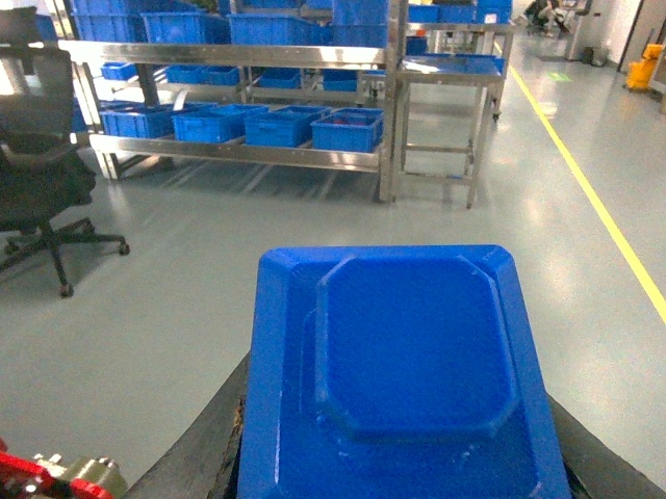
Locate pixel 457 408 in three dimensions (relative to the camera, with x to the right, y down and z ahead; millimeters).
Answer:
(17, 22, 62)

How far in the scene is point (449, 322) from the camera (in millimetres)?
68

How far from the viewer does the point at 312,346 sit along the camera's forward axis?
65mm

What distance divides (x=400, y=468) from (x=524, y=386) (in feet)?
0.076

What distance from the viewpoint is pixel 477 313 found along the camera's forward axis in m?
0.068

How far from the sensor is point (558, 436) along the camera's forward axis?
0.223 ft

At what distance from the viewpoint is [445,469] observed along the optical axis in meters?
0.061

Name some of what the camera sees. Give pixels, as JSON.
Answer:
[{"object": "steel side table", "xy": [445, 78]}, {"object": "office chair", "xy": [42, 177]}]

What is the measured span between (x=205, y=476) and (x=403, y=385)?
31mm

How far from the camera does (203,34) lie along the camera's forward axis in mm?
2217

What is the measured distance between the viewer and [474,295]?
6.9cm

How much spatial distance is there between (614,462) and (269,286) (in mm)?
61

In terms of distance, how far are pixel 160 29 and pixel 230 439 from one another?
2707 mm

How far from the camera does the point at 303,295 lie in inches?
2.75

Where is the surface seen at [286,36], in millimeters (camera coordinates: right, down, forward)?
(-297, -1167, 2174)
